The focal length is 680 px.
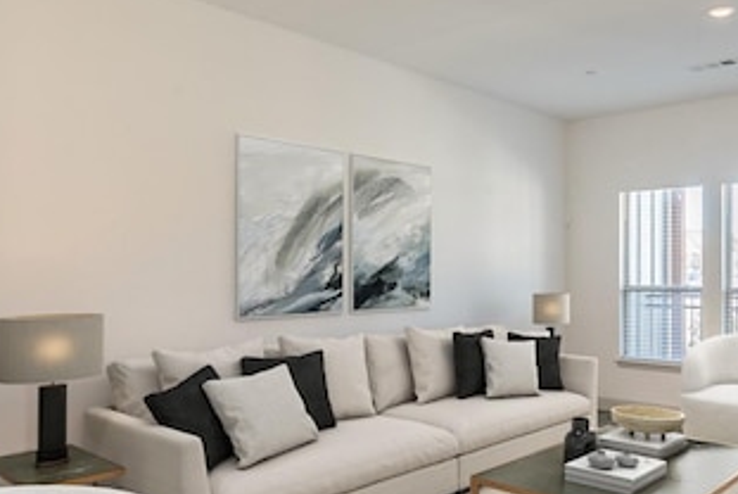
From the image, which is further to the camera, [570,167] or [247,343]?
[570,167]

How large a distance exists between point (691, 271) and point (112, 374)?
177 inches

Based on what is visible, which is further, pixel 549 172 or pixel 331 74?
pixel 549 172

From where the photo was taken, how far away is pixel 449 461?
373 centimetres

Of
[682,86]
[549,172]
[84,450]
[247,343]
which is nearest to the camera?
[84,450]

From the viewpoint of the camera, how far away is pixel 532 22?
13.0 feet

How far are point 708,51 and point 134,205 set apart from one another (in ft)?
11.9

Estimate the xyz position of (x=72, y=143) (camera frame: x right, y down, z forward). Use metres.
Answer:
(-1.38, -0.50, 3.68)

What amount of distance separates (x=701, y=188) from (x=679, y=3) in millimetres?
2413

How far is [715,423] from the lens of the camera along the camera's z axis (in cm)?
428

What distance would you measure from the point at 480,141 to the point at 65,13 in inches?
121

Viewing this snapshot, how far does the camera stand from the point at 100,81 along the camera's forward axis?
12.4ft

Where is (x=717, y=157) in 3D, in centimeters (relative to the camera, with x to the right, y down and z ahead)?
(297, -77, 531)

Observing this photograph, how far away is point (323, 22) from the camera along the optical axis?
14.0ft

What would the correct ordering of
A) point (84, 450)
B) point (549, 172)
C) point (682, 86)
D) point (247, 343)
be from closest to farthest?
point (84, 450)
point (247, 343)
point (682, 86)
point (549, 172)

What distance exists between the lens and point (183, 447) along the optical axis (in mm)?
2871

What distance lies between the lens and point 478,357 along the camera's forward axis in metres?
4.52

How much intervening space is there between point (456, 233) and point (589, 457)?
2.69 meters

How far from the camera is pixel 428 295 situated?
5.14 m

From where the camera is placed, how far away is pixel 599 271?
6.17 meters

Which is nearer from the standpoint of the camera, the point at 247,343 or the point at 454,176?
the point at 247,343

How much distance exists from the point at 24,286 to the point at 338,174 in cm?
186

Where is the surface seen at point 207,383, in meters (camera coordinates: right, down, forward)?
(-0.71, 0.64, 3.36)
